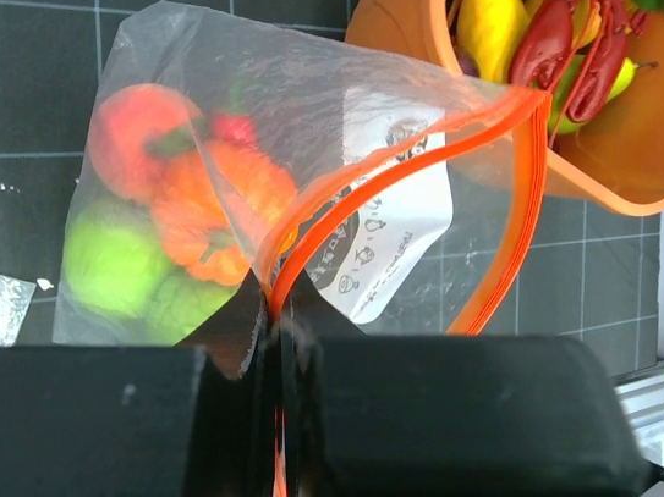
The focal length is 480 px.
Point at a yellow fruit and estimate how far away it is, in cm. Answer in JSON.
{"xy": [493, 17], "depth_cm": 40.2}
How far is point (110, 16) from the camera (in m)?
0.362
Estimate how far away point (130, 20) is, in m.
0.363
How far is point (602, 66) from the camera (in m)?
0.395
